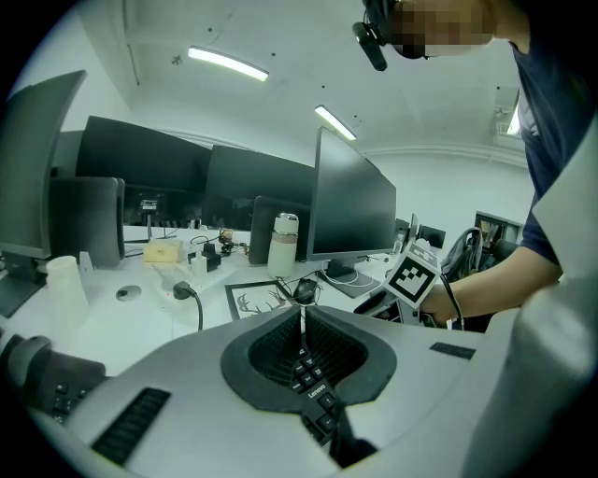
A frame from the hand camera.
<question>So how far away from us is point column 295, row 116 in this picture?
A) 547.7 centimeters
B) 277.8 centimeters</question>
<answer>B) 277.8 centimeters</answer>
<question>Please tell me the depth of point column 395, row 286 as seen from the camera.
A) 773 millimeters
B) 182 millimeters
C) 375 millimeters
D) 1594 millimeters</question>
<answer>B) 182 millimeters</answer>
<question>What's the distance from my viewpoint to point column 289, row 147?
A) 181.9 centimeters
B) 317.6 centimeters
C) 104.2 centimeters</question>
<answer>B) 317.6 centimeters</answer>
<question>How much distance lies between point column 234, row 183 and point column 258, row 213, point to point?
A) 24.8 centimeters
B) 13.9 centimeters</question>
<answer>A) 24.8 centimeters</answer>
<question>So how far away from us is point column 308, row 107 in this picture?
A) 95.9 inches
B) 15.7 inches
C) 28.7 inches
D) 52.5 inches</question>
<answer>A) 95.9 inches</answer>
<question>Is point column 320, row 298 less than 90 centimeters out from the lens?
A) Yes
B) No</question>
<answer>A) Yes</answer>
